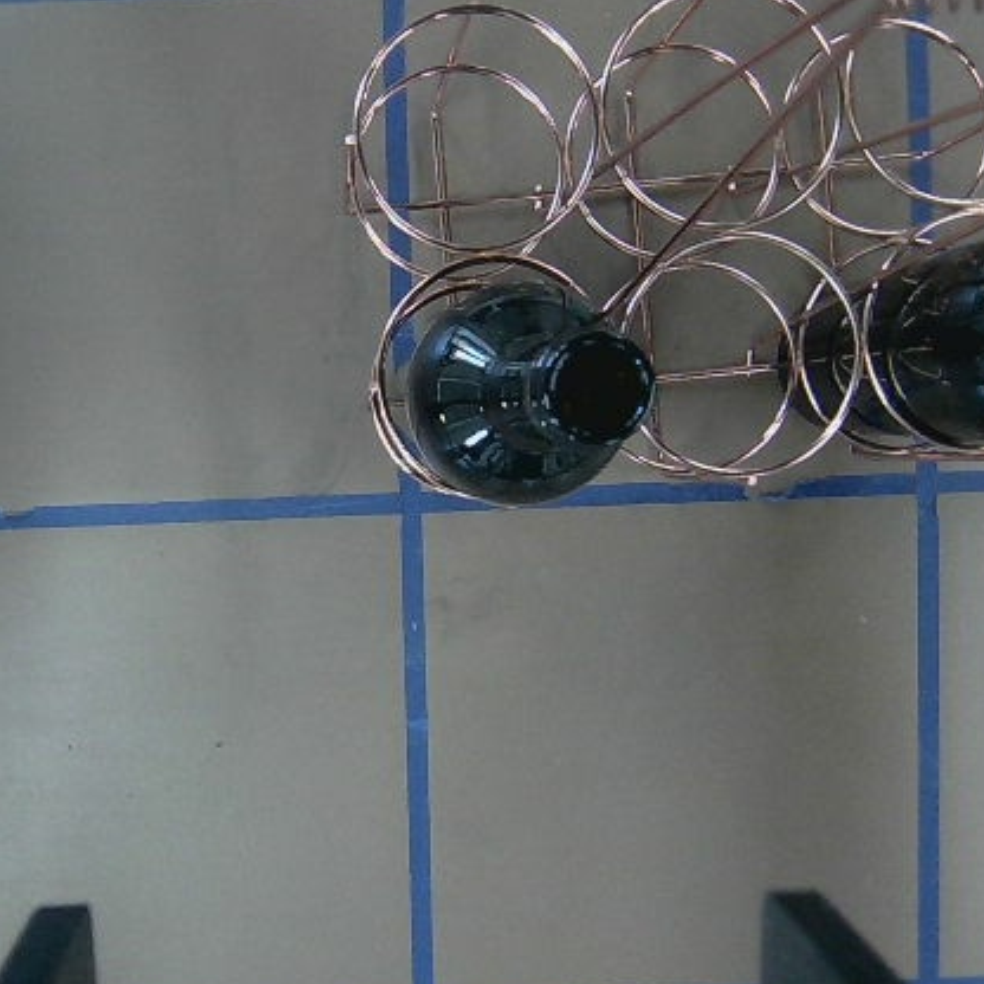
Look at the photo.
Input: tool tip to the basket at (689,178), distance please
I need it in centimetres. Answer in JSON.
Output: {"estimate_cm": 42.1}
